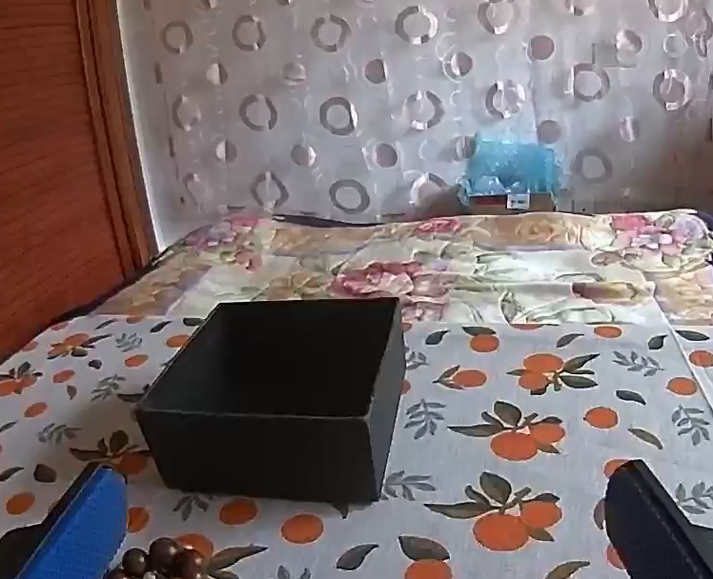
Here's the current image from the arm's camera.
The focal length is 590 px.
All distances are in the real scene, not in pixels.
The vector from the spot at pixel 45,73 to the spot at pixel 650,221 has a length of 151 cm.
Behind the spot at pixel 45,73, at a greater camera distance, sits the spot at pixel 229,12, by 94 cm.
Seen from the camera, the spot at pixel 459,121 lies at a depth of 211 cm.
